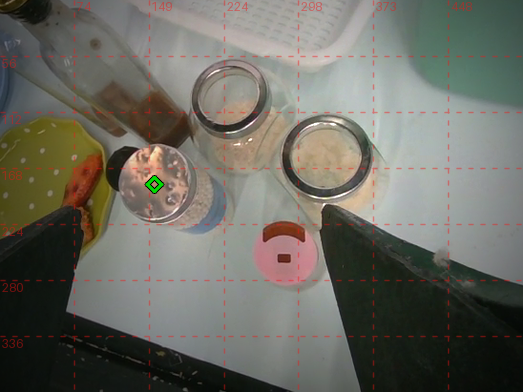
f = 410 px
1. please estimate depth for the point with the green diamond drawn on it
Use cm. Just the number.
29.6
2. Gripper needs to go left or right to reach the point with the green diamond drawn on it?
left
